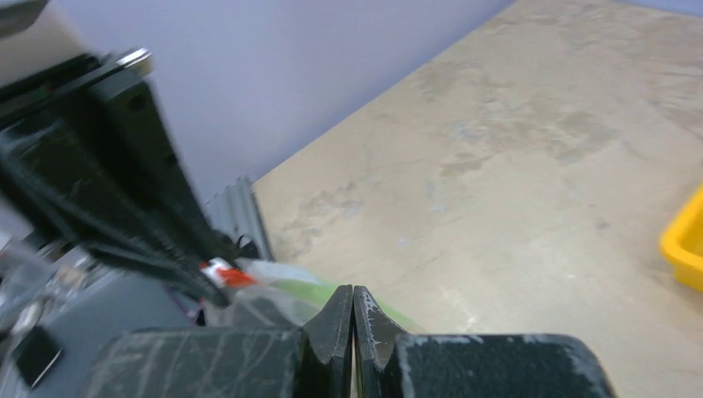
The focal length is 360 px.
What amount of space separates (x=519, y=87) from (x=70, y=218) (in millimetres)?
594

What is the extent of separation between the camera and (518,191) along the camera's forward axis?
0.458m

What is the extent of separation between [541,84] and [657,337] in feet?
1.268

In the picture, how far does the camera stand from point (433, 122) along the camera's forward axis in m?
0.607

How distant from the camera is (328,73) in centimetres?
69.3

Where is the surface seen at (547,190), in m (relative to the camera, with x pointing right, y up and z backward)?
(0.234, 0.016, -0.441)

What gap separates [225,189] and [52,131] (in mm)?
649

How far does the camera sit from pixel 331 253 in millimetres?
534

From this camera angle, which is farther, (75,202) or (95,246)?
(95,246)

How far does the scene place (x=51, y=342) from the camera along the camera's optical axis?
0.677 m

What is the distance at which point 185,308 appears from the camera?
588 millimetres

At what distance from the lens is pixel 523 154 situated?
488 millimetres

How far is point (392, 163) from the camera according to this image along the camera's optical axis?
59.2 centimetres

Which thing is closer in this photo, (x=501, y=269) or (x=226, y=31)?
(x=501, y=269)

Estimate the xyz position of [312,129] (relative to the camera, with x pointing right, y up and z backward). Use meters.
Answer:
(-0.094, 0.154, -0.752)

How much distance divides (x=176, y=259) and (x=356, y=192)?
1.376ft

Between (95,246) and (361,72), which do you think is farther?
(361,72)

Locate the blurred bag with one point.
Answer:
(278, 278)
